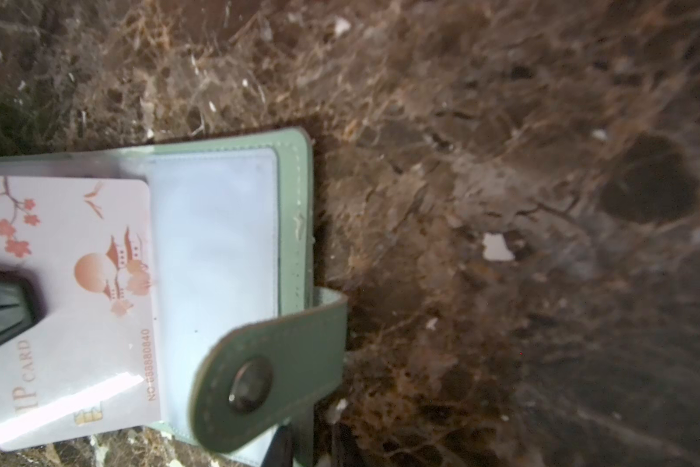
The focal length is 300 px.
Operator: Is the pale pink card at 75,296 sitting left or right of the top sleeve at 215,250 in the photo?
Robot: Left.
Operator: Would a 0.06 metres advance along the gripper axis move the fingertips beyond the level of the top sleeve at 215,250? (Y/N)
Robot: Y.
